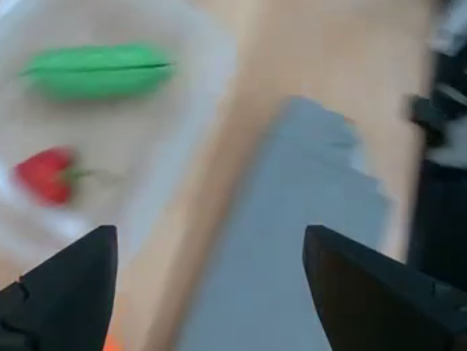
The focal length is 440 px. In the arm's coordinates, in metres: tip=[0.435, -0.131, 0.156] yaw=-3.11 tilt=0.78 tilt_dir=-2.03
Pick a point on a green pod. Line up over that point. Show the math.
Green pod: pixel (121, 70)
Spot straight below the gripper: (77, 285)
Offset right in the image ≈ 0.010 m
Offset up in the image ≈ 0.123 m
Image right, in the arm's axes = (cos(yaw), sin(yaw)) = (cos(-3.11), sin(-3.11)) = (-1.000, -0.032)
Image up, in the arm's axes = (-sin(yaw), cos(yaw)) = (0.032, -1.000)
Move = offset right × image right + offset up × image up = 0.010 × (-1.000, -0.032) + 0.123 × (0.032, -1.000) = (-0.006, -0.123) m
Target = tip + move = (0.435, -0.131) + (-0.006, -0.123) = (0.429, -0.254) m
Length of the move = √((-0.006)² + (-0.123)²) = 0.123 m
Already lined up (within 0.02 m)? 0.123 ≥ 0.02, so no
